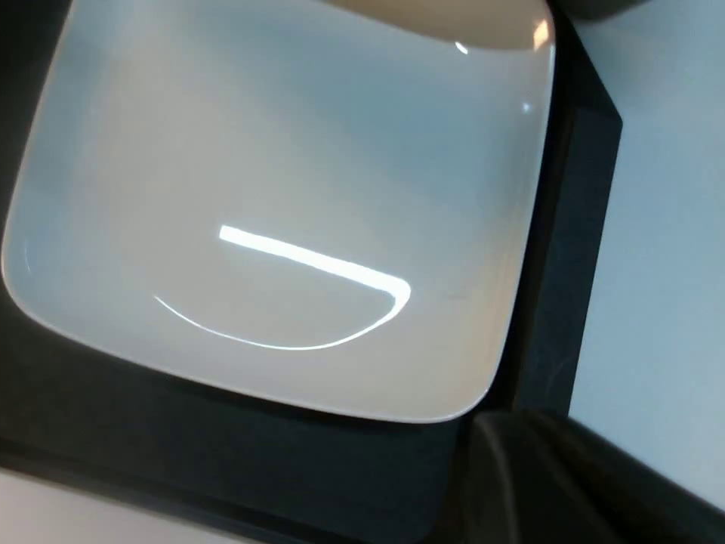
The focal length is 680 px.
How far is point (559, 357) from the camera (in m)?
0.326
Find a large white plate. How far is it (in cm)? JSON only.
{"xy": [273, 208], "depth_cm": 34.2}
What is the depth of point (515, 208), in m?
0.346
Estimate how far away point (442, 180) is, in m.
0.348
